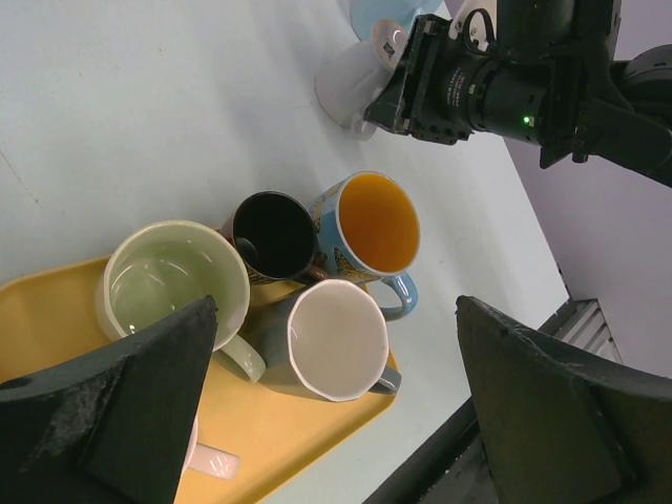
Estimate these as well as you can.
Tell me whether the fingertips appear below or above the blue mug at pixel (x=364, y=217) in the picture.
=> Below.
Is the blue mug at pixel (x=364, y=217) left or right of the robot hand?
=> Right.
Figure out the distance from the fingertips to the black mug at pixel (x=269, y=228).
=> 19.2 cm.
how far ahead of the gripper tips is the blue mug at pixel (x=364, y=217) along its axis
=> 17.7 cm.
